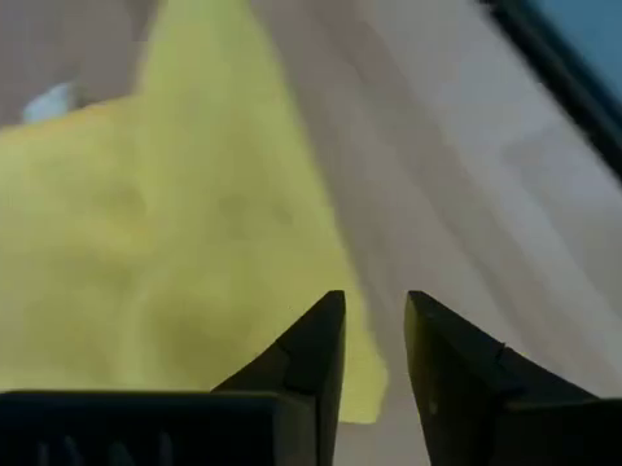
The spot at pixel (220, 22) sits 226 mm from the camera.
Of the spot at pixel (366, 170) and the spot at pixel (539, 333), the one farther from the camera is the spot at pixel (366, 170).
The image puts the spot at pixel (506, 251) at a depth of 191 mm.
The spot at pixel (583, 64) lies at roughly 224 mm from the camera.
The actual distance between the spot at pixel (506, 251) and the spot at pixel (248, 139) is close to 133 mm.
